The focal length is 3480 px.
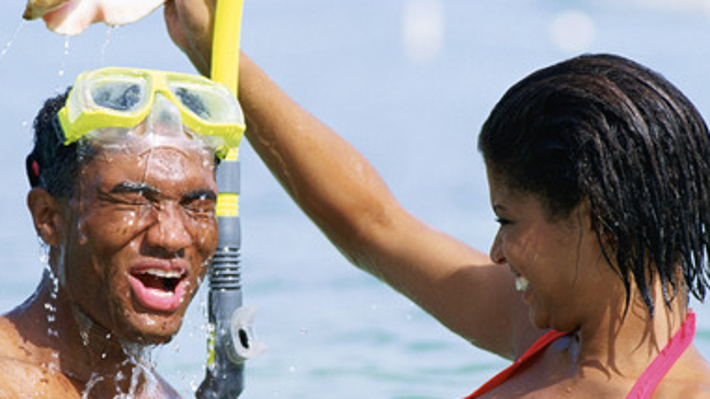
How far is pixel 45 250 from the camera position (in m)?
8.07

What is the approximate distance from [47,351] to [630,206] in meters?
1.54

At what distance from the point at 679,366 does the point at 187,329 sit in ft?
32.8

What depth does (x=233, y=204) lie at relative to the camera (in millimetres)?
8033

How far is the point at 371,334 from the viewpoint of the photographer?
17.9 m

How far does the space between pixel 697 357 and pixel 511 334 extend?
1.14 meters

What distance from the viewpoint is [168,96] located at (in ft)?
25.7

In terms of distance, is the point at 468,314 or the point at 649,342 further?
the point at 468,314

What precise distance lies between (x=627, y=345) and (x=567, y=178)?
511mm

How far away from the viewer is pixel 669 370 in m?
7.46

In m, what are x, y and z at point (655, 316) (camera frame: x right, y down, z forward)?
(0.65, 0.25, 7.54)

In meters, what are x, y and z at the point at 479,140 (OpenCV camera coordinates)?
(0.28, -0.13, 7.78)

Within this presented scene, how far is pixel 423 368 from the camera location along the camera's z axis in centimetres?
1597

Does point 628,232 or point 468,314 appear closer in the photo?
point 628,232

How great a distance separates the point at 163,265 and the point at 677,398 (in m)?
1.18

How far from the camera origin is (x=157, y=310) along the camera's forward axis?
767cm

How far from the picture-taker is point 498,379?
8.14 m

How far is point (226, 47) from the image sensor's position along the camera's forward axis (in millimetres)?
8248

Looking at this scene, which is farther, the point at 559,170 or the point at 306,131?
the point at 306,131

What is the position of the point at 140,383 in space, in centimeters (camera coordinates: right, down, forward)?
(-51, 44, 835)

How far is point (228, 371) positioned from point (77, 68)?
44121 mm
